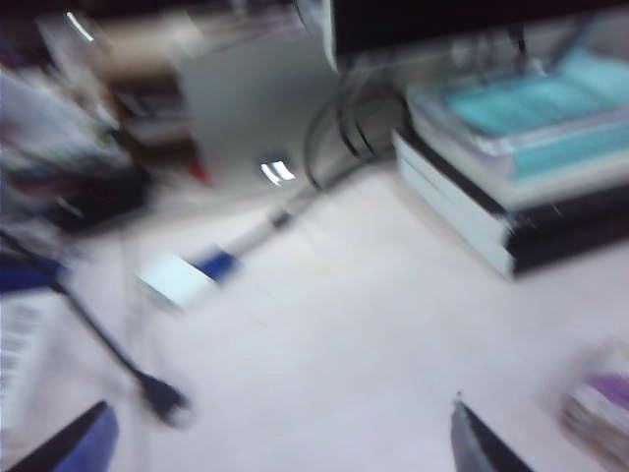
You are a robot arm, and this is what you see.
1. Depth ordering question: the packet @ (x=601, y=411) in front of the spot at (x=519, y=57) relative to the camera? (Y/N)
Y
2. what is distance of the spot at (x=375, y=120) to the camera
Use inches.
21.2 in
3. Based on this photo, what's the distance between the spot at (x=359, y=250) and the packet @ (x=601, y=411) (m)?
0.236 m
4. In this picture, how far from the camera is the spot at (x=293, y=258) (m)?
0.437 m
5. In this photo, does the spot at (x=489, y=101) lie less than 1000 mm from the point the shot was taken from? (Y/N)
Y
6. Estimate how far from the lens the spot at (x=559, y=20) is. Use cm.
40.2 cm
